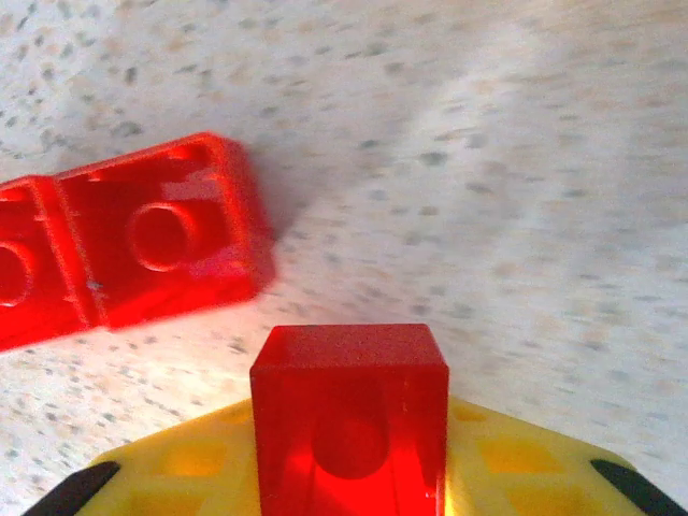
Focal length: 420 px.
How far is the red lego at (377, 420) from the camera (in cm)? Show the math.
True span ≈ 3.1 cm
Opposite edges: (255, 420), (446, 420)
Span in pixels = 446 - 255 = 191 px
Depth = focal length × true span / span in pixels = 420 × 3.1 / 191 = 6.8 cm
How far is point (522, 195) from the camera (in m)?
0.093
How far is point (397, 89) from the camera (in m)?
0.092
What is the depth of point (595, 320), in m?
0.097
